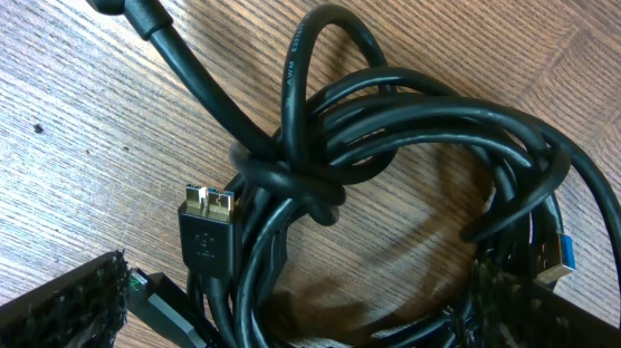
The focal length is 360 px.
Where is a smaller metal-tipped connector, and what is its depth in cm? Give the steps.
Location: (556, 259)
Endpoints: (555, 235), (555, 280)
Size in pixels = 280 - 235 = 45 px
True size ~ 1.4 cm
Depth = focal length * true size / size in pixels = 360 * 1.4 / 45 = 11.2 cm
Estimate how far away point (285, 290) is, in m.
0.149
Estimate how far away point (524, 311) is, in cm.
7.5
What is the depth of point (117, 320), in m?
0.091
